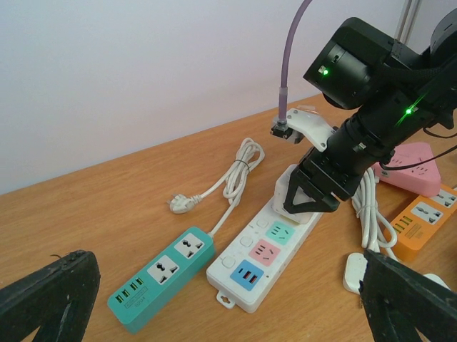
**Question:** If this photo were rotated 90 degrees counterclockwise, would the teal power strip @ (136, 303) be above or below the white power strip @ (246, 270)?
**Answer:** Below.

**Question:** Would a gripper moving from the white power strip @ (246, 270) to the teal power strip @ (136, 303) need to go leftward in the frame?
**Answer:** Yes.

